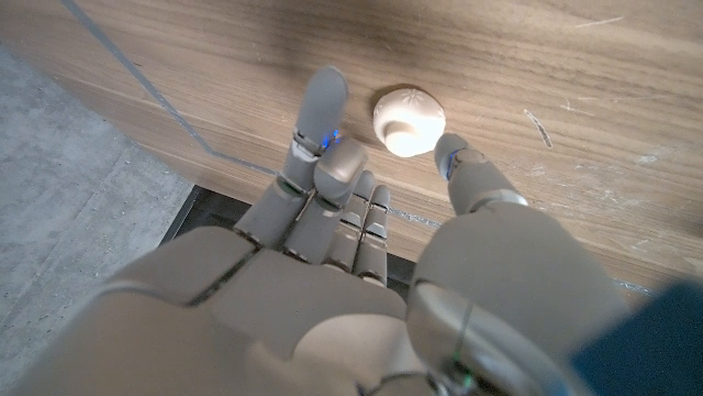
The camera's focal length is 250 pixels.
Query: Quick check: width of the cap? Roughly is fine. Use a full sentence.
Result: The cap is roughly 5 centimetres across.
